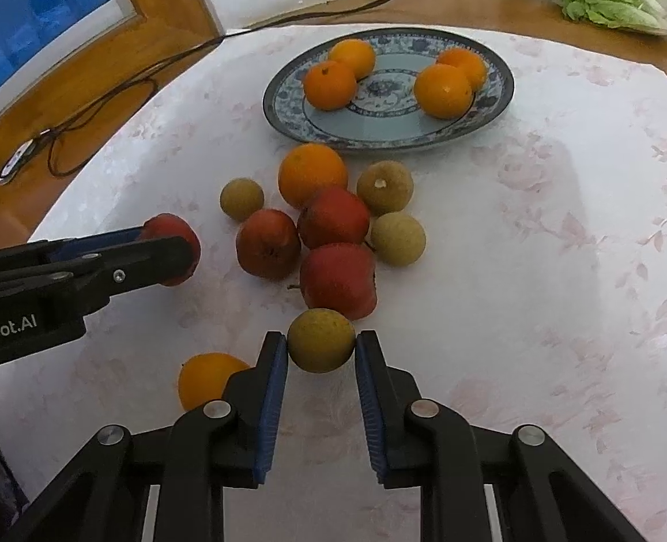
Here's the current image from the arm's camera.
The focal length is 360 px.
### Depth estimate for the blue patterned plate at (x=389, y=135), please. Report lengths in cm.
20

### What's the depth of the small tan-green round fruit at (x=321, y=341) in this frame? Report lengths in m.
0.12

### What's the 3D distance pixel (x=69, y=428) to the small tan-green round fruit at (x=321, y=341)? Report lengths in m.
0.16

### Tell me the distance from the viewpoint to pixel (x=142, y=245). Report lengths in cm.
13

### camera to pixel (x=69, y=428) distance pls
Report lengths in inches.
6

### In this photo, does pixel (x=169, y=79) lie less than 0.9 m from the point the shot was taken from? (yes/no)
Yes.

